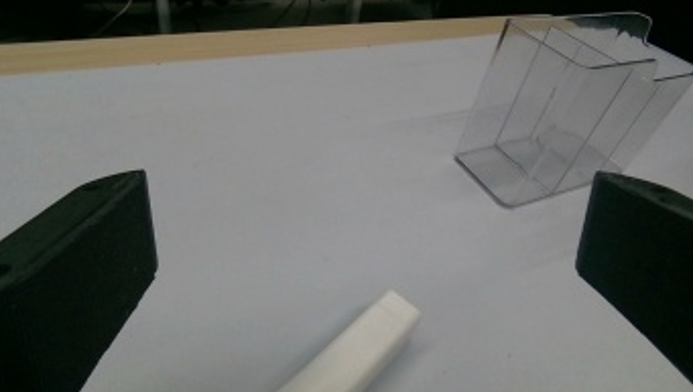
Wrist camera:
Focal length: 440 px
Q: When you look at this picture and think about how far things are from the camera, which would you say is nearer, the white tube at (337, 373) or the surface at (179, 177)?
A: Between the white tube at (337, 373) and the surface at (179, 177), the lens is nearest to the white tube at (337, 373).
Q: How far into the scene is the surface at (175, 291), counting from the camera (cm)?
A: The depth of the surface at (175, 291) is 20.8 centimeters.
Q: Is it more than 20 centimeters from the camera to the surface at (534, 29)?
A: Yes
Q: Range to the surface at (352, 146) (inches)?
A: The distance from the camera to the surface at (352, 146) is 12.3 inches.
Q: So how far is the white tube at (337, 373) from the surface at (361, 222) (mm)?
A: The 3D distance between the white tube at (337, 373) and the surface at (361, 222) comes to 105 millimeters.
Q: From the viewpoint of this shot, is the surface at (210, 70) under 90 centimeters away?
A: Yes
